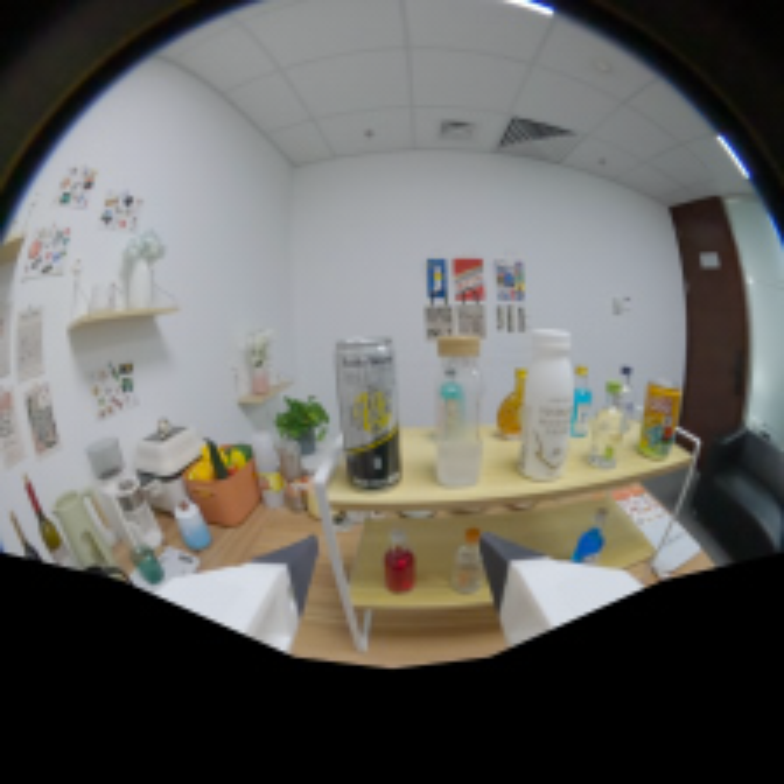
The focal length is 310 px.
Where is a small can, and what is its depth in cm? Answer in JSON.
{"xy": [362, 365], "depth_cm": 25.3}
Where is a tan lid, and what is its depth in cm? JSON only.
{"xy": [460, 344], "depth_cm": 25.6}
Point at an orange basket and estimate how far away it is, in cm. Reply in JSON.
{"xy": [225, 502], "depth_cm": 65.5}
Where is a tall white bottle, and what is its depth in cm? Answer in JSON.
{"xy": [547, 407], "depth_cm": 25.7}
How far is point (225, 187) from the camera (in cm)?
105.0
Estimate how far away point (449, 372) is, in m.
0.27
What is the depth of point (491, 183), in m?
1.74
